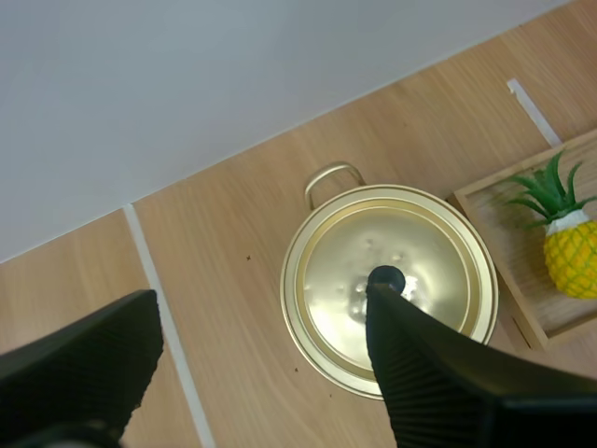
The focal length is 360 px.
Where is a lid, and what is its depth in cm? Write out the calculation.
Position in the image: (410, 243)
Edge pixels: (290, 333), (478, 234)
Size in pixels = sqrt((478 - 290)^2 + (333 - 234)^2) = 212 px
Physical size ≈ 16.9 cm
Distance = focal length * physical size / size in pixels = 360 * 16.9 / 212 = 28.7 cm
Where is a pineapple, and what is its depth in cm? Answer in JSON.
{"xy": [569, 253], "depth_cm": 29.5}
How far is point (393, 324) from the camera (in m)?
0.09
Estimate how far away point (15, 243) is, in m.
0.39
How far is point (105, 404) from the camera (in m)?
0.09
